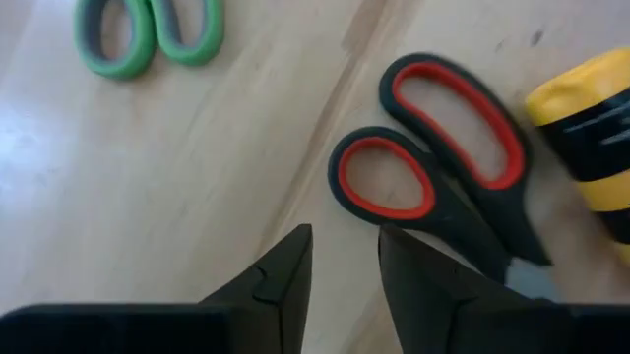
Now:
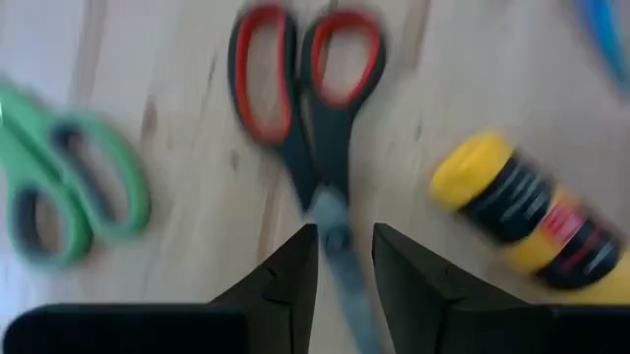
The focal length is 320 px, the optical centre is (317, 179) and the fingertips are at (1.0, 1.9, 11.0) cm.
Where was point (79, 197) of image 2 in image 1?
[153, 5]
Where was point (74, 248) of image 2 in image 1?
[134, 59]
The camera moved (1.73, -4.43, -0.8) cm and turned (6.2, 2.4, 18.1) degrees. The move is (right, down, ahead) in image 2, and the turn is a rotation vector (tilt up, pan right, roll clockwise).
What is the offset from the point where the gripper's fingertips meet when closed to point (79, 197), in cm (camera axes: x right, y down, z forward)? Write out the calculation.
Match in image 1: (153, 5)
Lens distortion: small
Without the rotation = (153, 5) rotated by (-6.2, -2.4, -18.1) degrees = (103, 103)
Shift in y = 103 − 197 = -94 px
Pixels from centre = 103 − 179 = -76 px
Depth = (focal length × move down − pixels from centre × move ahead) ÷ shift = (320 × (-4.43) − (-76) × (-0.8)) ÷ (-94) = (-1417.6 − 60.8) ÷ (-94) = -1478.4 ÷ (-94) = 15.7 cm
Right of the camera ≈ -11.9 cm
Down from the camera ≈ 0.9 cm
Offset = (right, down, depth) − fingertips = (-11.9, 0.9, 15.7) − (1.0, 1.9, 11.0) = (-12.9, -1.0, 4.7) cm
Is that point where the fingertips would close? no
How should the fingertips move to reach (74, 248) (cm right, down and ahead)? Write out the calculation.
Match in image 1: (134, 59)
Lens distortion: small
Without the rotation = (134, 59) rotated by (-6.2, -2.4, -18.1) degrees = (97, 158)
Shift in y = 158 − 248 = -90 px
Pixels from centre = 158 − 179 = -21 px
Depth = (focal length × move down − pixels from centre × move ahead) ÷ shift = (320 × (-4.43) − (-21) × (-0.8)) ÷ (-90) = (-1417.6 − 16.8) ÷ (-90) = -1434.4 ÷ (-90) = 15.9 cm
Right of the camera ≈ -12.3 cm
Down from the camera ≈ 3.5 cm
Offset = (right, down, depth) − fingertips = (-12.3, 3.5, 15.9) − (1.0, 1.9, 11.0) = (-13.3, 1.6, 4.9) cm
Is that point where the fingertips would close? no
